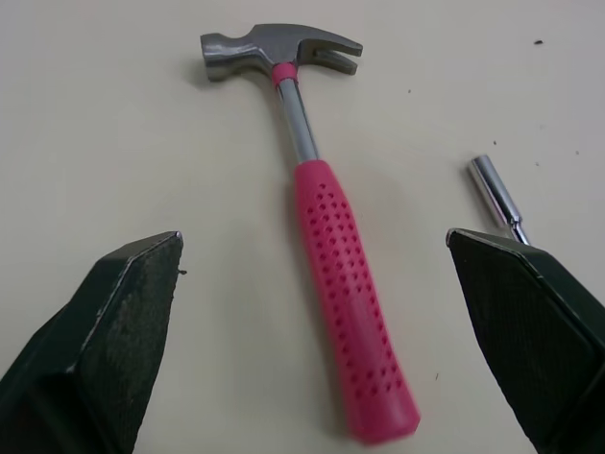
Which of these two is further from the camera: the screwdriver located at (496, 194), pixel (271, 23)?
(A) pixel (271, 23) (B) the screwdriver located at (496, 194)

A

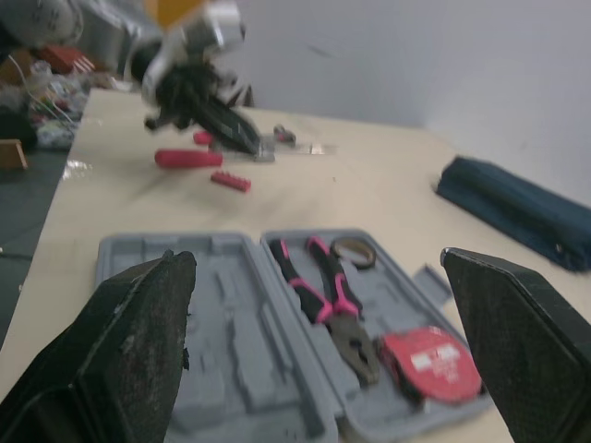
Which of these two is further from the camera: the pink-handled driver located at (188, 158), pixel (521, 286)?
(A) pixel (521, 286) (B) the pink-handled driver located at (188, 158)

B

